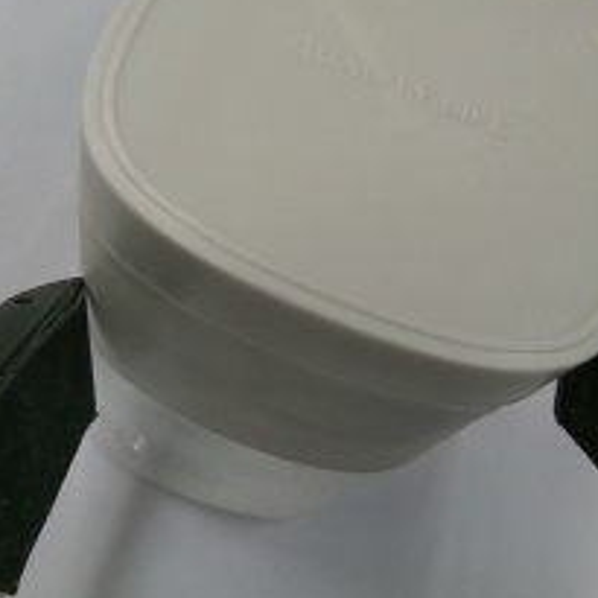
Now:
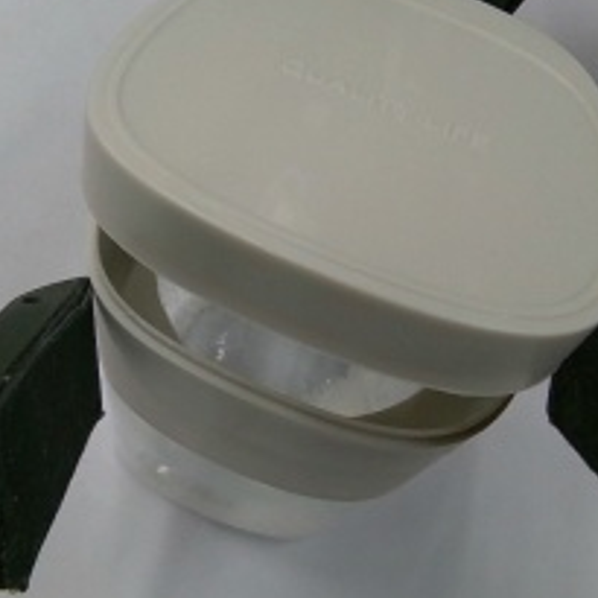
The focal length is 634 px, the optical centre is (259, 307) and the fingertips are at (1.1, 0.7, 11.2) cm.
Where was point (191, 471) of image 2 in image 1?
[168, 441]
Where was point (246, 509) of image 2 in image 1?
[230, 487]
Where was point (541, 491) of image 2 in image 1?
[524, 480]
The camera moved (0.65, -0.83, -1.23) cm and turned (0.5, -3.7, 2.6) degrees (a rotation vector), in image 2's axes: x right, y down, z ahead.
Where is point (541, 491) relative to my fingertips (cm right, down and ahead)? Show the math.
Same point in image 1: (524, 480)
Lens distortion: small
Without the rotation = (524, 480) rotated by (-0.5, 3.7, -2.6) degrees = (582, 478)
Parallax in x = 582 - 541 = 41 px
Pixels from centre = 582 - 259 = 323 px
Depth = (focal length · move right - pixels from centre · move ahead) / parallax = (634 · 0.65 - 323 · (-1.23)) / 41 = (412.1 - (-397.29)) / 41 = 809.39 / 41 = 19.7 cm
Right of the camera = (x - centre x) · depth / focal length = (541 - 259) · 19.7 / 634 = 8.8 cm
Down from the camera = (y - centre y) · depth / focal length = (491 - 307) · 19.7 / 634 = 5.7 cm
From the fingertips = (right, down, depth) - fingertips = (8.8, 5.7, 19.7) - (1.1, 0.7, 11.2) = (7.7, 5.0, 8.5) cm
If I closed now, would that point be between the fingertips? no
